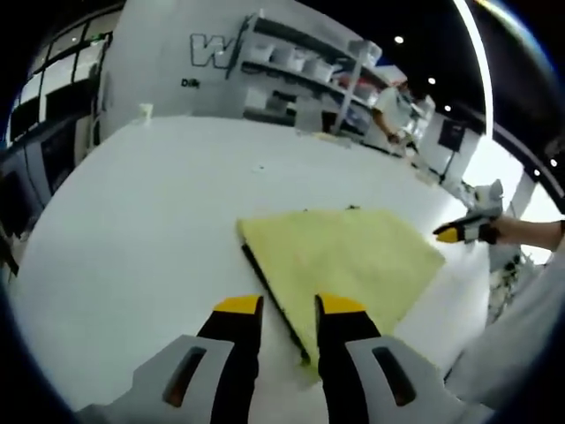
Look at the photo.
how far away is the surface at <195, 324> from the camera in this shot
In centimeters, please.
13.2 cm

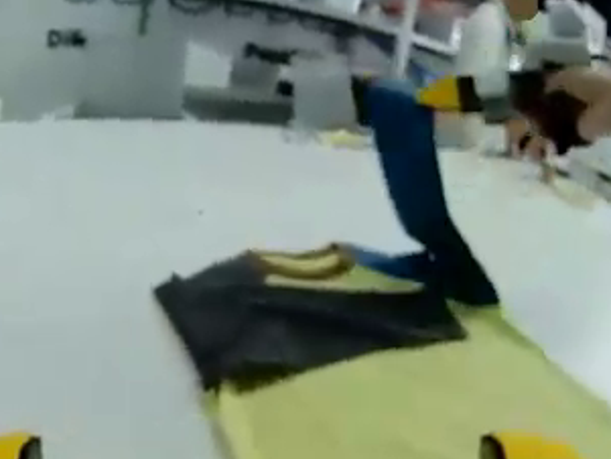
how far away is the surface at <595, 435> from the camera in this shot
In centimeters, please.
31.4 cm

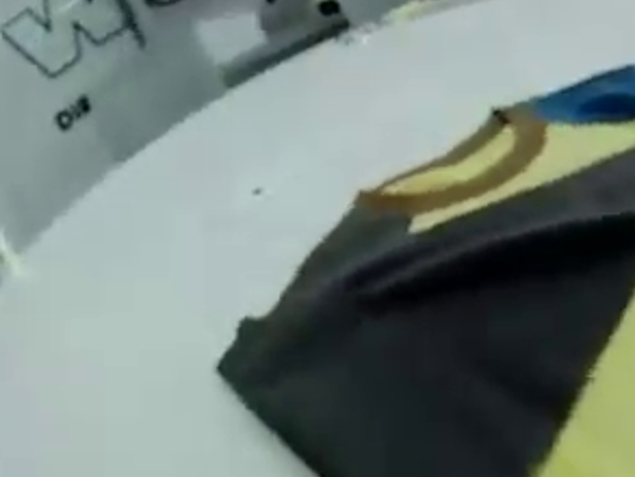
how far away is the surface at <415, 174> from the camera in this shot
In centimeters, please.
28.1 cm

